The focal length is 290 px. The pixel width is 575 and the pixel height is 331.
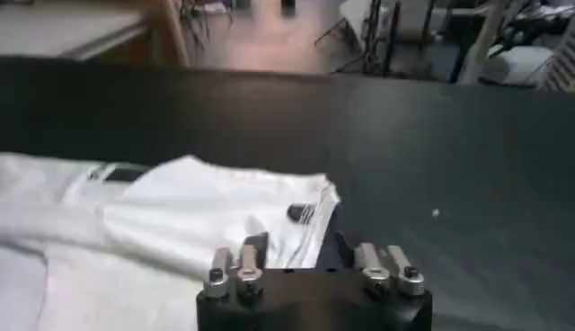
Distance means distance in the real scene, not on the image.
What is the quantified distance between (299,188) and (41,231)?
9.96 inches

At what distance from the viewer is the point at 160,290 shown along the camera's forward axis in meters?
0.236

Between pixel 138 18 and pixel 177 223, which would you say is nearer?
pixel 177 223

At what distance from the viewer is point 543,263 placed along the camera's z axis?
0.247m

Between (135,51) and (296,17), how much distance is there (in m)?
3.867

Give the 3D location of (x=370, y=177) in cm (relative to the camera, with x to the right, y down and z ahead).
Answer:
(9.4, 1.0, 33.9)

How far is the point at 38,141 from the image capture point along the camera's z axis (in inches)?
16.35

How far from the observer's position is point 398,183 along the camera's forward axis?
0.329 m

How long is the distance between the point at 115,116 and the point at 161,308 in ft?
1.177

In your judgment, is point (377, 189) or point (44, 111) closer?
point (377, 189)

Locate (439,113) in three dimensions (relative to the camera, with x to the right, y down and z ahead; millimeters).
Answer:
(229, -85, 445)

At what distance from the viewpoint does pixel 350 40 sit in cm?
353.0

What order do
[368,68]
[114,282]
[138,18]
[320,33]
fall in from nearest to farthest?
[114,282] < [138,18] < [368,68] < [320,33]

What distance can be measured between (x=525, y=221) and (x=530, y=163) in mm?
107

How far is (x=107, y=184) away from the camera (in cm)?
33.7

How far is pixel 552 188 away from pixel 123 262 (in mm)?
442

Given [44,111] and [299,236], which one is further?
[44,111]

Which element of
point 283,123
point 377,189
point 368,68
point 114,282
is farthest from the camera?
point 368,68

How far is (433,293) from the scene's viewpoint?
0.756ft

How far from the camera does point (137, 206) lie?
29.6 cm

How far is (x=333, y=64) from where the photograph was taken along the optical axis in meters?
2.952

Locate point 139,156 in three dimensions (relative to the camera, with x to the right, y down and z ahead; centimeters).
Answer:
(-19.7, -1.7, 38.3)

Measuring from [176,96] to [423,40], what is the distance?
3565mm
